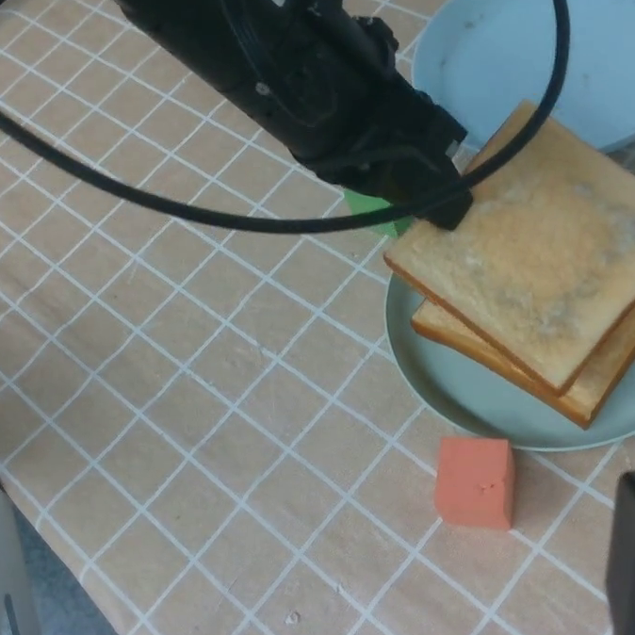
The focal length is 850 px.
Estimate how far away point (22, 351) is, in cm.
58.5
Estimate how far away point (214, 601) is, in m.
0.46
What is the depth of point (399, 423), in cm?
48.2
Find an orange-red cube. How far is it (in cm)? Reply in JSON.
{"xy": [475, 477], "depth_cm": 42.0}
